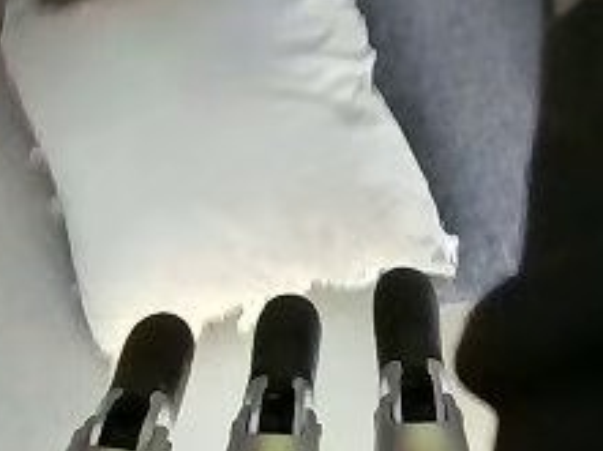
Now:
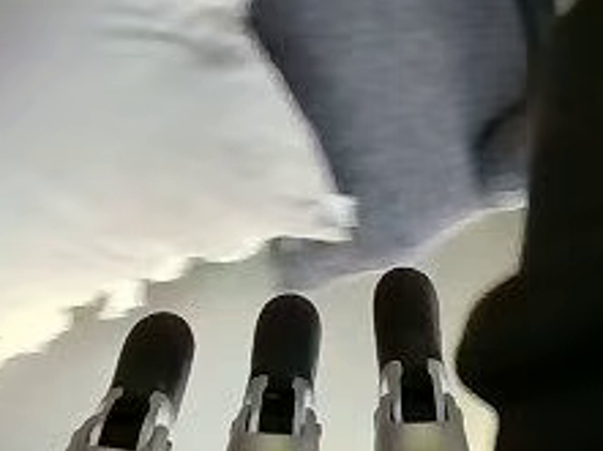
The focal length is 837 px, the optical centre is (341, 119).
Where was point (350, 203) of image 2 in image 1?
[456, 242]
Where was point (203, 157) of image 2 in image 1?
[338, 197]
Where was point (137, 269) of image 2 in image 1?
[268, 288]
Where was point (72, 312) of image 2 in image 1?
[200, 323]
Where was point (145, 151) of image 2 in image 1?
[291, 191]
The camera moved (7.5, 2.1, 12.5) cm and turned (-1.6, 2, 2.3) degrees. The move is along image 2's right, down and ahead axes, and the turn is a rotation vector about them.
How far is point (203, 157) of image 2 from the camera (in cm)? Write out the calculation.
In image 1: (338, 197)
Lens distortion: small
With the camera's turn undone = (338, 197) rotated by (1.6, -2, -2.3) degrees = (311, 174)
Shift in x = 311 − 203 = 108 px
Pixels from centre = 311 − 341 = -30 px
Depth = (focal length × move right − pixels from centre × move ahead) / shift = (837 × 7.5 − (-30) × 12.5) / 108 = (6277.5 − (-375)) / 108 = 6652.5 / 108 = 61.6 cm
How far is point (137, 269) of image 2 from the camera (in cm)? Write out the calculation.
In image 1: (268, 288)
Lens distortion: small
With the camera's turn undone = (268, 288) rotated by (1.6, -2, -2.3) degrees = (245, 268)
Shift in x = 245 − 137 = 108 px
Pixels from centre = 245 − 341 = -96 px
Depth = (focal length × move right − pixels from centre × move ahead) / shift = (837 × 7.5 − (-96) × 12.5) / 108 = (6277.5 − (-1200)) / 108 = 7477.5 / 108 = 69.2 cm
